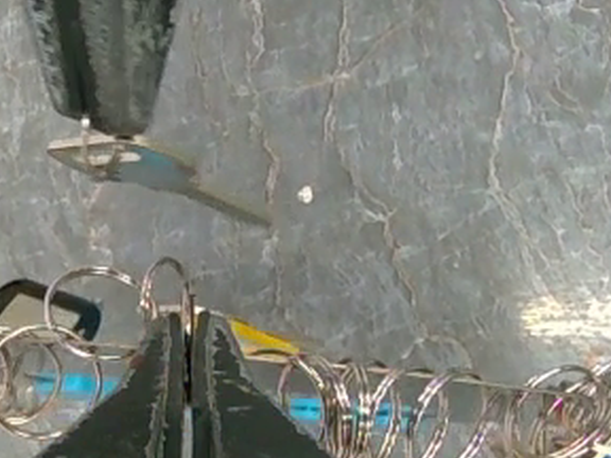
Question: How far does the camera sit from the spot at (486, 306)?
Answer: around 32.9 centimeters

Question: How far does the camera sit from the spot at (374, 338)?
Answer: around 33.5 centimeters

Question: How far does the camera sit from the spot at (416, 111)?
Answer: around 36.0 centimeters

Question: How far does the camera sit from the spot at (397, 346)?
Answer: around 33.1 centimeters

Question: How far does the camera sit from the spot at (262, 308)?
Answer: around 34.9 centimeters

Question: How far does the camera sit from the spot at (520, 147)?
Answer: around 34.4 centimeters

